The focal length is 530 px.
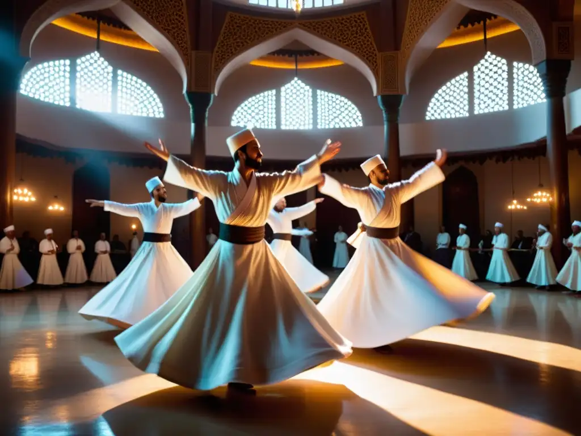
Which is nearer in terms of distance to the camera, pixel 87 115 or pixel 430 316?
pixel 430 316

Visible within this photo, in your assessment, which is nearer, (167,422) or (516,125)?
(167,422)

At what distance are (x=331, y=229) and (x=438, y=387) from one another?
521 inches

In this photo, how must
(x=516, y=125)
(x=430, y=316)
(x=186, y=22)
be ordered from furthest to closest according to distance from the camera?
(x=516, y=125), (x=186, y=22), (x=430, y=316)

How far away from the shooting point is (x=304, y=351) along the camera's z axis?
3.18 m

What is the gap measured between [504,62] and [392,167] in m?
5.32

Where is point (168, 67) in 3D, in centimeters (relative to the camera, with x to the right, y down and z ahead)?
(-358, -442, 1562)

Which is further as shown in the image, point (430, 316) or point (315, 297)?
point (315, 297)

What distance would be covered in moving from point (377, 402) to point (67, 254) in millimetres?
11393

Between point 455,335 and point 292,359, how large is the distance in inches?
117

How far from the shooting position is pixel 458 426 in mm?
2791

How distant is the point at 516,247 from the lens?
12.7 metres

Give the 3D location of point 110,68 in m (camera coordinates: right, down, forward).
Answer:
(-5.00, -4.15, 14.73)

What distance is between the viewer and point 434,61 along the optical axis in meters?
15.6

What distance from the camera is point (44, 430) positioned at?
2.71m

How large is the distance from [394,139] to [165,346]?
9827mm

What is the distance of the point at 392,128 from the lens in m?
12.2

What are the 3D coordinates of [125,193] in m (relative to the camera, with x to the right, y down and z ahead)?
(-4.77, -0.70, 15.31)

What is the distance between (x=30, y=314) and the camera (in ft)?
22.9

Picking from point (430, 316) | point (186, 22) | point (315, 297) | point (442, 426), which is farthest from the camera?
point (186, 22)

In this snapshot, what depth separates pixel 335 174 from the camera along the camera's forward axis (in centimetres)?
1677

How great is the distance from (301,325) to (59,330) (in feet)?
11.9

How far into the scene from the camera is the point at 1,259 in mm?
9672
